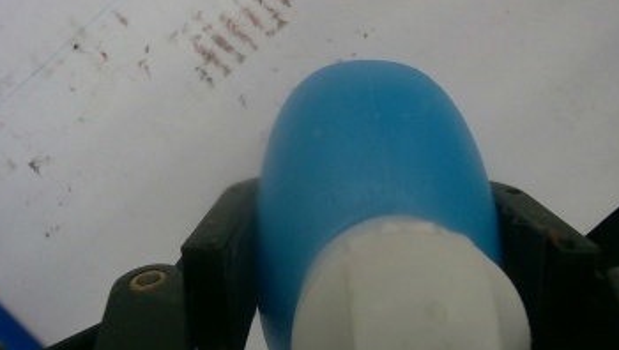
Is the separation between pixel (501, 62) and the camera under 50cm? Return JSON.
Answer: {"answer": true}
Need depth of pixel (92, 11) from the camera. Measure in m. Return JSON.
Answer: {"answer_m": 0.236}
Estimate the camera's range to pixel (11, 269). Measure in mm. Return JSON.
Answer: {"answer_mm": 246}
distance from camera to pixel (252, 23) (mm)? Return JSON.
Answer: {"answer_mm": 233}
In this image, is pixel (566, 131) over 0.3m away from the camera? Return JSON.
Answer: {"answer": false}
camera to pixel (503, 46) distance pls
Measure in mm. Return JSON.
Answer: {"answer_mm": 229}
